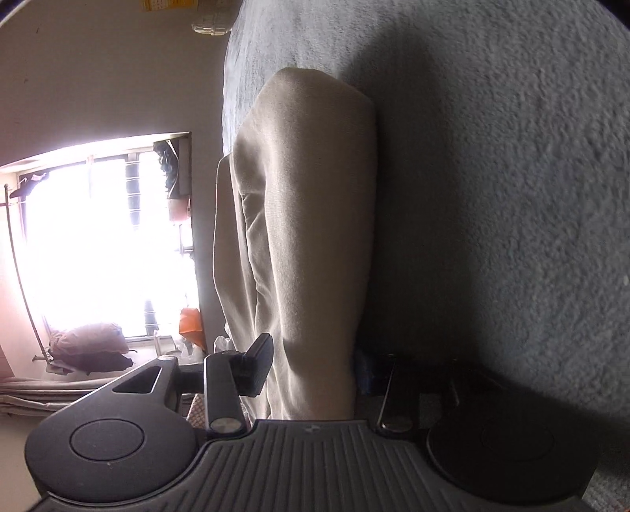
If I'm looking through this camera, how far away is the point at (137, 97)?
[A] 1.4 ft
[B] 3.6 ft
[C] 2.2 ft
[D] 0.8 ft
[B] 3.6 ft
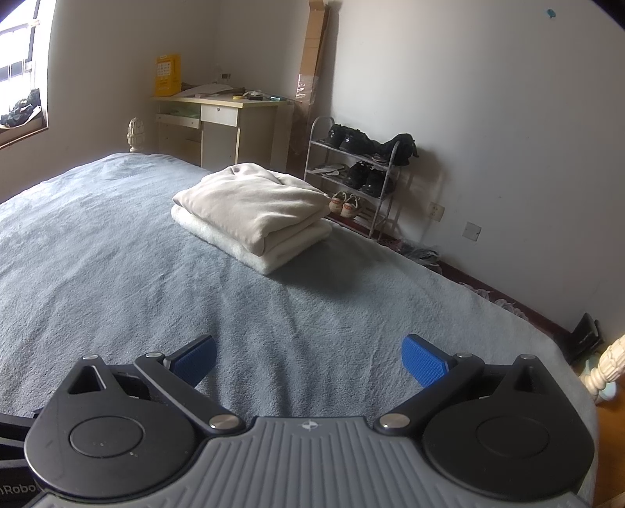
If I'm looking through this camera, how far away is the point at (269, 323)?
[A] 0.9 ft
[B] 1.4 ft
[B] 1.4 ft
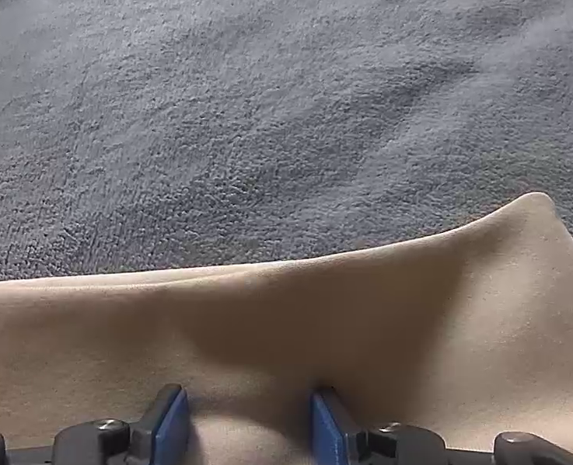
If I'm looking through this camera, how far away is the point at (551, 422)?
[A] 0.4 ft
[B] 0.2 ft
[A] 0.4 ft
